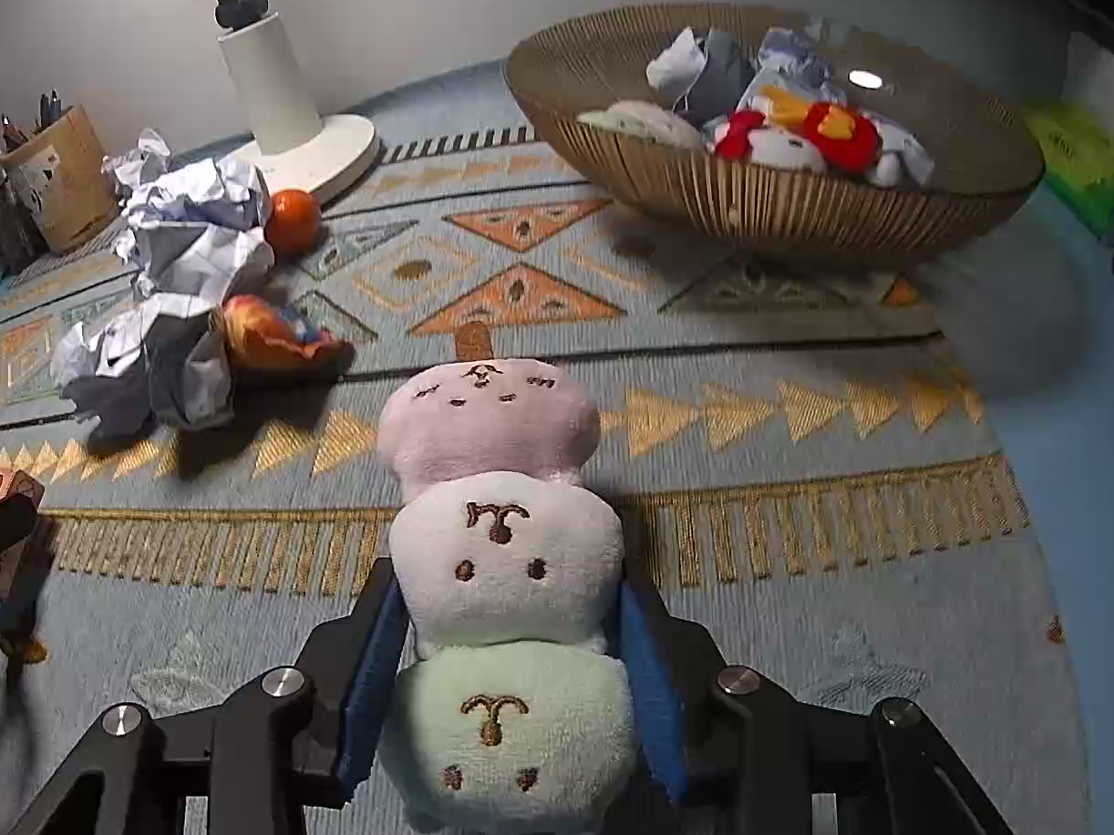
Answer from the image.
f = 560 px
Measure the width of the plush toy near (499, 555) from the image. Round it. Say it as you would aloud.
Five centimetres.

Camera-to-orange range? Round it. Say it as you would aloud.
Twenty-seven centimetres.

